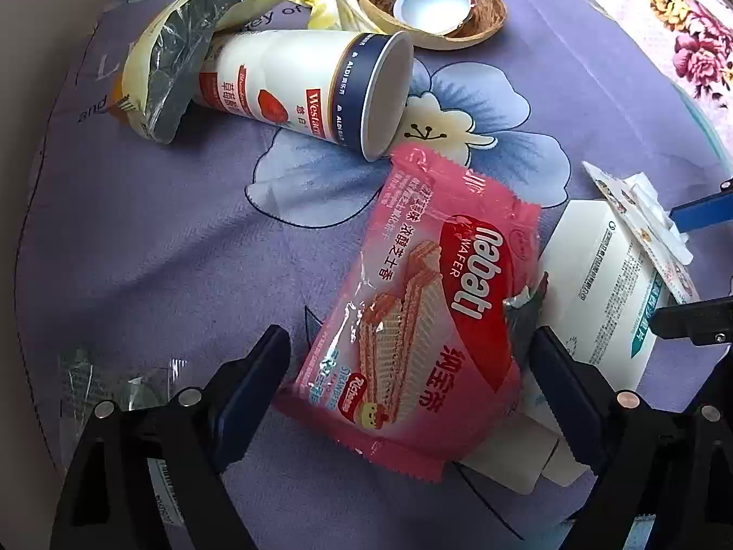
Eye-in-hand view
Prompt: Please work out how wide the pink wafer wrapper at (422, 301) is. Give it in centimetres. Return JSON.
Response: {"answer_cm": 5.9}

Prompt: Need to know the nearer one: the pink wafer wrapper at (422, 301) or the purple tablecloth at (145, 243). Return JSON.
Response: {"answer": "pink wafer wrapper"}

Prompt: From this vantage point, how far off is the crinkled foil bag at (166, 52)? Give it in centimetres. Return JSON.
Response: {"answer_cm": 10.3}

